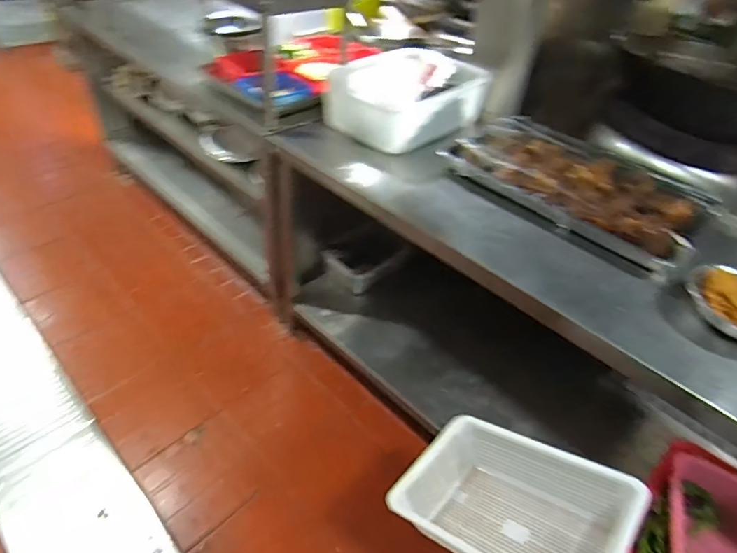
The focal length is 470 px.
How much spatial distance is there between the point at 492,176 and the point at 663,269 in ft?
1.392

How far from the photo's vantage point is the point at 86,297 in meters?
1.903

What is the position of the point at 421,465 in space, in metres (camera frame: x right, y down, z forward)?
(0.088, 0.315, 0.788)

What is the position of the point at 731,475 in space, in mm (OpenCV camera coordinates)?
(884, 485, 1167)

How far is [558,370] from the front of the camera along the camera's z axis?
1.523 m

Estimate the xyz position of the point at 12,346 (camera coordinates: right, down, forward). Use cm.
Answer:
(-133.2, 26.0, 174.3)

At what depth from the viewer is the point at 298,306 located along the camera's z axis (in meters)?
1.731

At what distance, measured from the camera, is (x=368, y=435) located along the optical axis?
1.580 metres

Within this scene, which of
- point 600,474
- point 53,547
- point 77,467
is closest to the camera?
point 600,474

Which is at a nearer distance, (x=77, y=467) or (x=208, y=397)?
(x=77, y=467)

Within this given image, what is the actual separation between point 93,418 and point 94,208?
1.264 meters

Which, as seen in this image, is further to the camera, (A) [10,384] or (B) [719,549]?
(A) [10,384]

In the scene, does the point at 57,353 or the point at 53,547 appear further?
the point at 57,353

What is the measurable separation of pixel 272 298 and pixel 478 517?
3.890ft

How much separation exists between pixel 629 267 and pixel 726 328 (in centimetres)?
22.1

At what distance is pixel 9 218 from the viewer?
2246mm

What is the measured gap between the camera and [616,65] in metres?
1.284

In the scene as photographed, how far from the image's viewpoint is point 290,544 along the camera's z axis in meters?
1.257

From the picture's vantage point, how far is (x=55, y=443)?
4.694ft

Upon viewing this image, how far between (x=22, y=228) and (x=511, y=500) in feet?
7.913

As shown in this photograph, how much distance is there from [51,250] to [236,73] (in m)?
1.295

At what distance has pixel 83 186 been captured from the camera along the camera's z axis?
2460 mm

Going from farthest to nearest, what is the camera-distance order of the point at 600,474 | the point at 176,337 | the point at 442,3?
the point at 442,3, the point at 176,337, the point at 600,474
